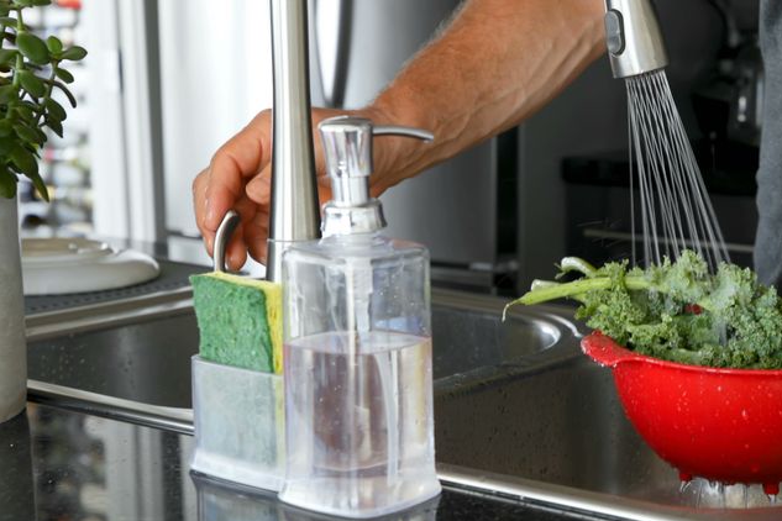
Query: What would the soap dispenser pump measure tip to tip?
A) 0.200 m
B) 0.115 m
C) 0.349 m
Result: A) 0.200 m
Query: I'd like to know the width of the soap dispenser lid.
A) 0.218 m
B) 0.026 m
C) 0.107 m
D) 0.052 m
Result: D) 0.052 m
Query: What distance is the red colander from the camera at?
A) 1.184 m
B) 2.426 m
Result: A) 1.184 m
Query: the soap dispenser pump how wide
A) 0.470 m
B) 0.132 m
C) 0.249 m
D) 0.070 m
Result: D) 0.070 m
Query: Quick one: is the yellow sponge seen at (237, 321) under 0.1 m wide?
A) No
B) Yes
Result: B) Yes
